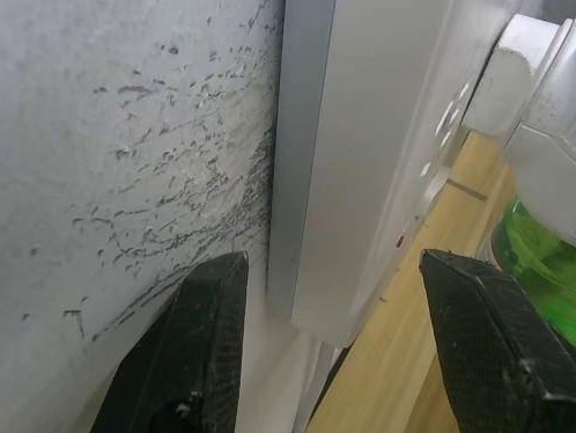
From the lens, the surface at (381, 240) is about 4.0 in away.
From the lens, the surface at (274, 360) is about 6.4 in away.
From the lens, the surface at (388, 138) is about 3.1 in away.
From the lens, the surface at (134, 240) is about 2.8 in away.
